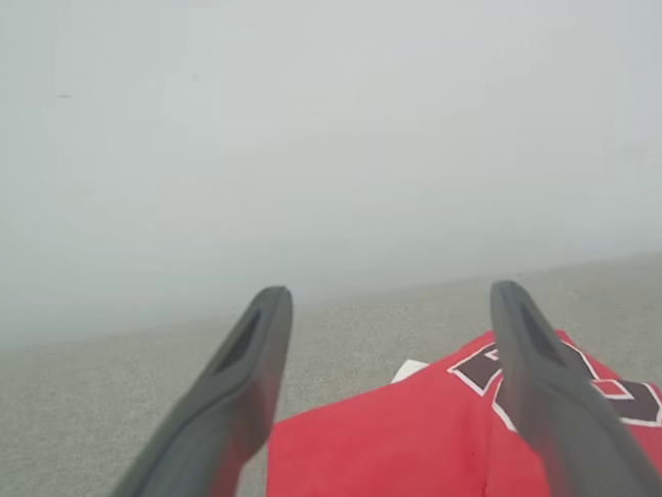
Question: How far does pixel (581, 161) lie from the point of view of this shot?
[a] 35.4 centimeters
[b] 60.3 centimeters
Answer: [b] 60.3 centimeters

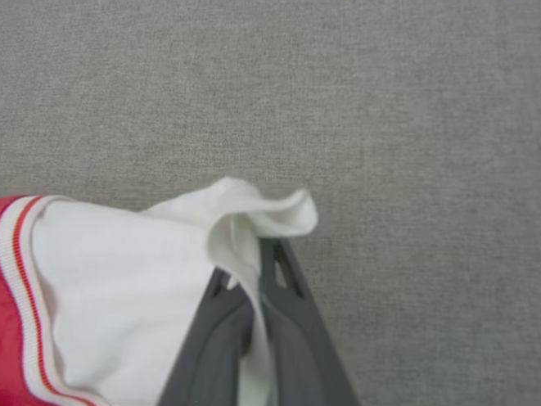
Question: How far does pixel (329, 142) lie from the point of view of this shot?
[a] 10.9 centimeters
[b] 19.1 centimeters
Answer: [b] 19.1 centimeters

